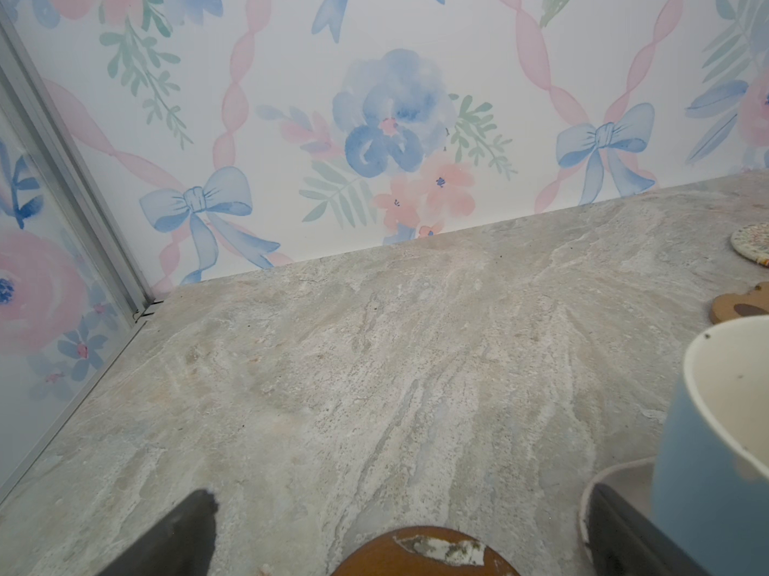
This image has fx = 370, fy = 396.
[INFO] sideways alignment to the light blue cup located at column 752, row 461 (millimetres; count right as positive): 87
[INFO] jaw tips to the dark brown round coaster located at column 422, row 569 forward along the tool axis (millimetres): 36
[INFO] sideways move to the dark brown round coaster located at column 422, row 569 (millimetres; positive means right): 14
